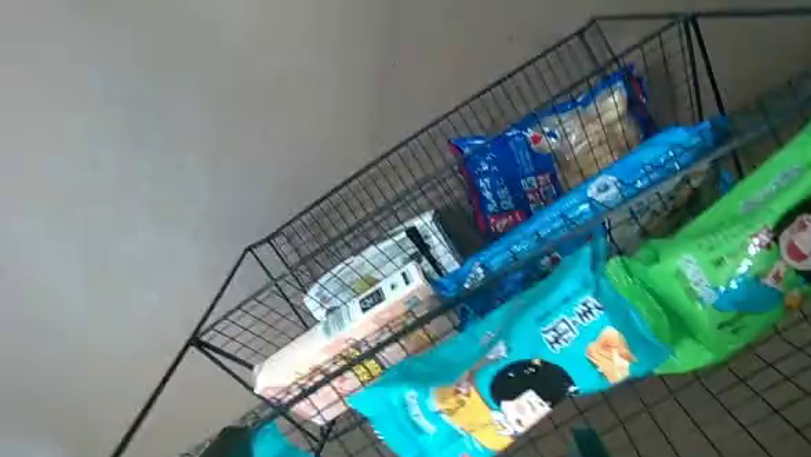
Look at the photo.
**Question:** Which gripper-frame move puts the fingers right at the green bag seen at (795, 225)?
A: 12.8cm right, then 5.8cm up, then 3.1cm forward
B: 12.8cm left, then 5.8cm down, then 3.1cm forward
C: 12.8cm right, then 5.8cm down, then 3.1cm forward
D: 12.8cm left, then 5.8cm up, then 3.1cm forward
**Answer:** A

